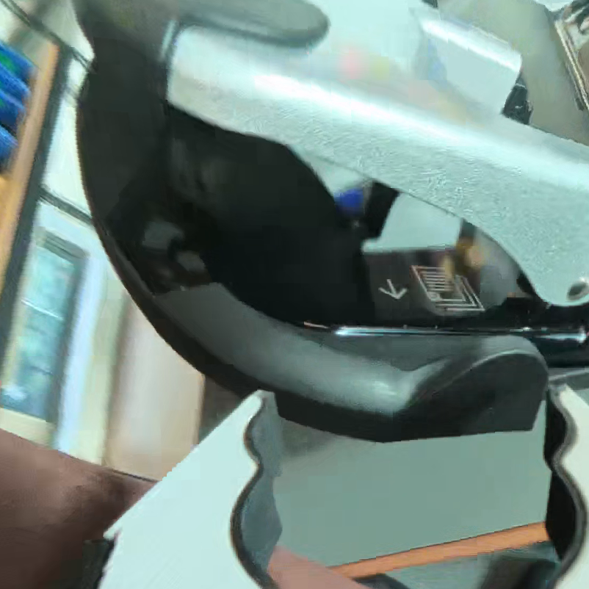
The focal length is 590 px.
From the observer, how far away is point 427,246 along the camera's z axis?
0.220m

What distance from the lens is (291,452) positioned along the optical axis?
339 millimetres

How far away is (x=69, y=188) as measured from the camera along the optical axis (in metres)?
2.612

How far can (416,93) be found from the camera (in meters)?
0.159

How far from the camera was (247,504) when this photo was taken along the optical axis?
0.309 ft

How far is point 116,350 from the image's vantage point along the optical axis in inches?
96.91

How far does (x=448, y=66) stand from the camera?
24.8 centimetres
